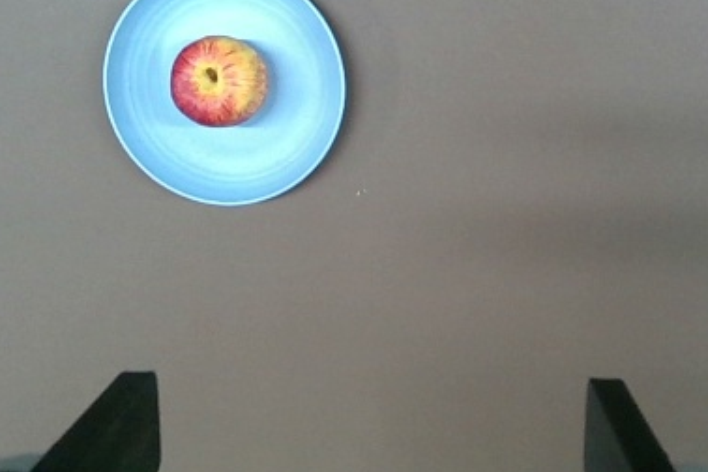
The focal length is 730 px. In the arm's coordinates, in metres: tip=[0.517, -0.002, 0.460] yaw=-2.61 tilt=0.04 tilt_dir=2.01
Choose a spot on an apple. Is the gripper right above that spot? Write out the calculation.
Apple: pixel (220, 72)
Spot straight below the gripper: (410, 148)
Error right in the image ≈ -0.143 m
Error up in the image ≈ 0.070 m
Image right, in the arm's axes = (cos(yaw), sin(yaw)) = (cos(-2.61), sin(-2.61)) = (-0.862, -0.507)
Image up, in the arm's axes = (-sin(yaw), cos(yaw)) = (0.507, -0.862)
Move = error right × image right + error up × image up = -0.143 × (-0.862, -0.507) + 0.070 × (0.507, -0.862) = (0.159, 0.012) m
Target = tip + move = (0.517, -0.002) + (0.159, 0.012) = (0.676, 0.010) m
Distance to move = √(0.159² + 0.012²) = 0.159 m
Lined up (within 0.02 m)? 0.159 ≥ 0.02, so no
